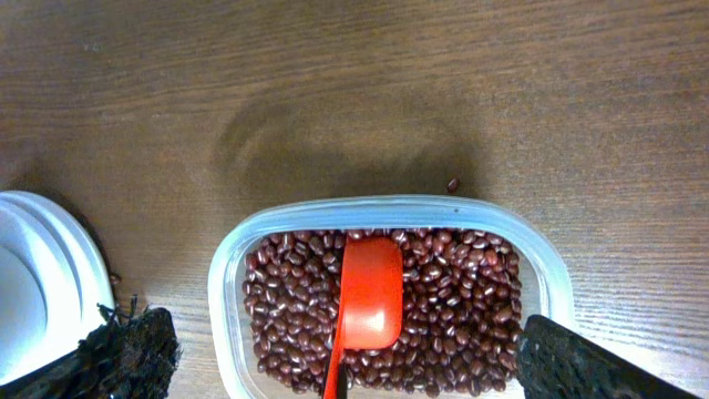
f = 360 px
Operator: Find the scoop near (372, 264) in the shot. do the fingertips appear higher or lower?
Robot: lower
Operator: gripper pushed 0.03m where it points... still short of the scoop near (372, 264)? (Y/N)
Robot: Y
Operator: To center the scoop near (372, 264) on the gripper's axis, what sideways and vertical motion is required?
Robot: 0.009m right, then 0.023m down
